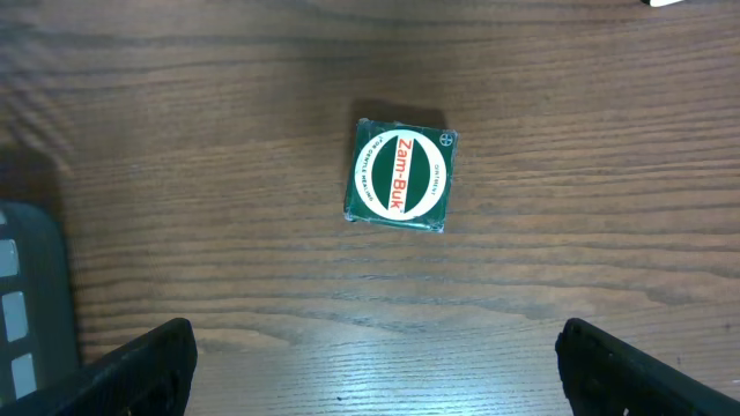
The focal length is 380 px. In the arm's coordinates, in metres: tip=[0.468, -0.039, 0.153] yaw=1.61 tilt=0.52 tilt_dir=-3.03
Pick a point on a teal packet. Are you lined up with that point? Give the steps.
Teal packet: at (399, 184)
Going straight down, the gripper lands at: (379, 271)
Error right in the picture ≈ 0.012 m
Error up in the picture ≈ 0.057 m
Picture right, in the arm's axes = (cos(yaw), sin(yaw)) = (cos(1.61), sin(1.61)) = (-0.039, 0.999)
Picture up, in the arm's axes = (-sin(yaw), cos(yaw)) = (-0.999, -0.039)
Move = error right × picture right + error up × picture up = 0.012 × (-0.039, 0.999) + 0.057 × (-0.999, -0.039) = (-0.057, 0.010) m
New position = tip + move = (0.468, -0.039) + (-0.057, 0.010) = (0.411, -0.029) m
Distance to move = √((-0.057)² + 0.010²) = 0.058 m
Lined up (within 0.02 m)? 0.058 ≥ 0.02, so no
